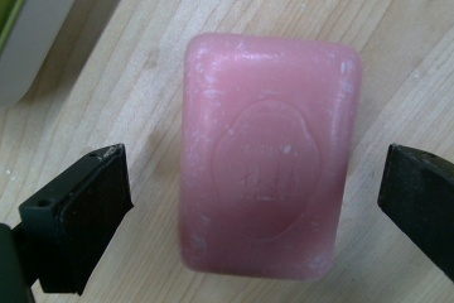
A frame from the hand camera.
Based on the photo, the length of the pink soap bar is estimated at 2.6 inches.
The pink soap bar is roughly 1.6 inches across.
